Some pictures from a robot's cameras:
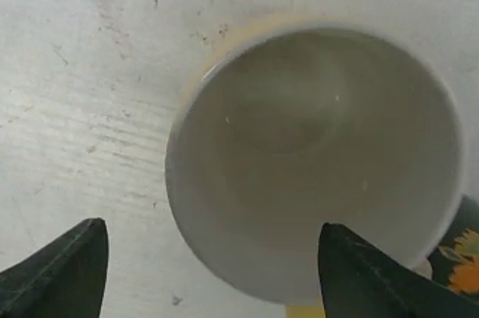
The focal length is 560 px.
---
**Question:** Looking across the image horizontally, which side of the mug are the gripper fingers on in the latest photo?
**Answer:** left

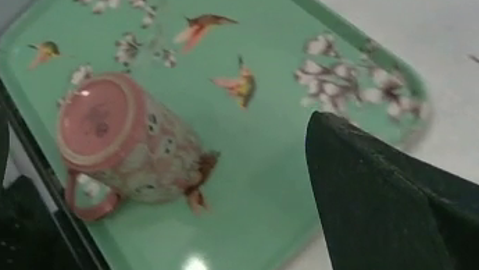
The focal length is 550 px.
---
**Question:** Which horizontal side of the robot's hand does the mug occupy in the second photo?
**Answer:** left

